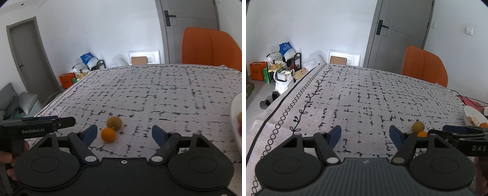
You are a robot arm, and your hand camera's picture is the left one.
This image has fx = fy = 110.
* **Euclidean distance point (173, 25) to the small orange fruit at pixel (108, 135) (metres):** 1.6
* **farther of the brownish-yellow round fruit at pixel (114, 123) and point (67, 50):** point (67, 50)
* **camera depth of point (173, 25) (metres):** 1.2
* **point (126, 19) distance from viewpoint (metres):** 1.3
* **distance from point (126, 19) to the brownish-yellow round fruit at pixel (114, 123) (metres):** 1.6
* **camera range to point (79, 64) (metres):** 1.8
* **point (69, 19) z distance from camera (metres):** 1.5
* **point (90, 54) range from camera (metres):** 1.8
